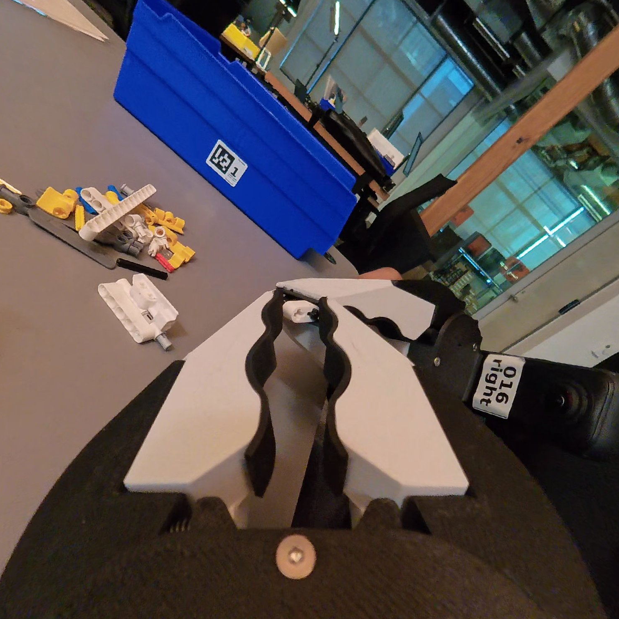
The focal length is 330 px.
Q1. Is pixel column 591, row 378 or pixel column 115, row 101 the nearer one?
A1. pixel column 591, row 378

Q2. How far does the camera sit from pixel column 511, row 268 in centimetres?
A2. 495.7 cm

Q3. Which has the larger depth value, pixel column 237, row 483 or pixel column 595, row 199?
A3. pixel column 595, row 199

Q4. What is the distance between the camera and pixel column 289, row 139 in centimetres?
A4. 35.5 cm

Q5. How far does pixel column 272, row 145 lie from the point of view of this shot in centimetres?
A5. 36.2 cm

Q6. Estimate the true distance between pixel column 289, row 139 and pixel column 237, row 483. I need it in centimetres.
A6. 35.6 cm

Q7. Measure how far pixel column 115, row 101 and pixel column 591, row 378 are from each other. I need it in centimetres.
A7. 47.8 cm

